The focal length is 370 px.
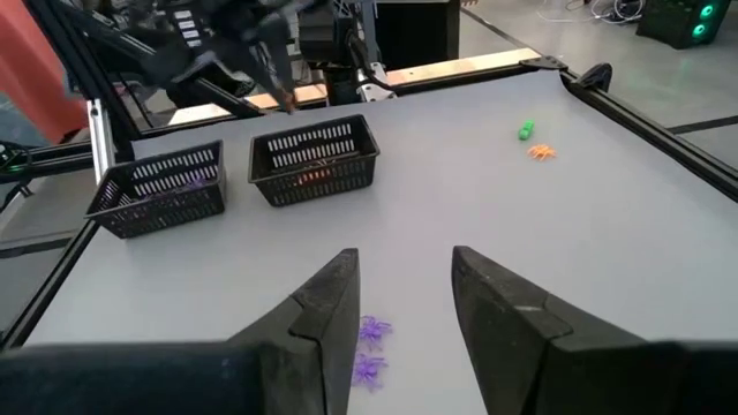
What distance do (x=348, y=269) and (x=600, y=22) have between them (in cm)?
402.7

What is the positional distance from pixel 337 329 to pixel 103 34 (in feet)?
2.09

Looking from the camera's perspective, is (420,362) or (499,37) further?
(499,37)

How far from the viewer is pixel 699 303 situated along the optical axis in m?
0.30

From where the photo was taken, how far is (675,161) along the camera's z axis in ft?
1.41

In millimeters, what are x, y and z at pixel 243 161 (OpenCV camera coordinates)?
(-183, -65, 557)

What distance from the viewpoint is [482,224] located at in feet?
1.30

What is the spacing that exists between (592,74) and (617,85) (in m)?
2.16

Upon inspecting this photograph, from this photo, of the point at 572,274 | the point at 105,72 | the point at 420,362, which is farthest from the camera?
the point at 105,72

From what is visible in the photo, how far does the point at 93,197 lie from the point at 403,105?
1.503ft

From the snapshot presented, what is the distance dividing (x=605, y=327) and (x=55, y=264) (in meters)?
0.55

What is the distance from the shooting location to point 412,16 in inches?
90.08

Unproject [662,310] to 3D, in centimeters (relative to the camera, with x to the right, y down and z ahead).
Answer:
(23.6, 8.4, 29.7)

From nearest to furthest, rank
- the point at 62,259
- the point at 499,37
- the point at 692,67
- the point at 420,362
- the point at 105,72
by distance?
the point at 420,362
the point at 62,259
the point at 105,72
the point at 692,67
the point at 499,37

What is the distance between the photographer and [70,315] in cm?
37.0

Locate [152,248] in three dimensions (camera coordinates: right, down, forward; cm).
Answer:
(-24.9, 4.9, 43.2)

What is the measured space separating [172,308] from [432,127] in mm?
412

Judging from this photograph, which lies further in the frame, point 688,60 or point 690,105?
point 688,60

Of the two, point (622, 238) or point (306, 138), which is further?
point (306, 138)

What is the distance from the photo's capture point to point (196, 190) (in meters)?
0.43

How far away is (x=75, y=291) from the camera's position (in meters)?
0.40

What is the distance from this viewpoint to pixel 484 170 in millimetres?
468

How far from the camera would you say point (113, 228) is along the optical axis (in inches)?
17.14
